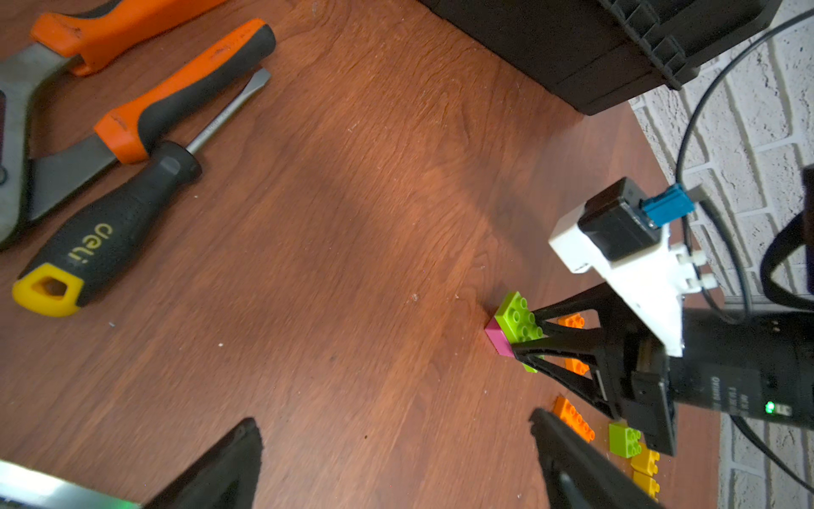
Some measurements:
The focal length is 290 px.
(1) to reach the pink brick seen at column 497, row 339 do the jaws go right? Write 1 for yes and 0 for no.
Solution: 1
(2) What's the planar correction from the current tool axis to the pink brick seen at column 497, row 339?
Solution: 0.089 meters to the right; 0.089 meters down
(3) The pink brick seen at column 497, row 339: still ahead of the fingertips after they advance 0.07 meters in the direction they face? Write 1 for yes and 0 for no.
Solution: 1
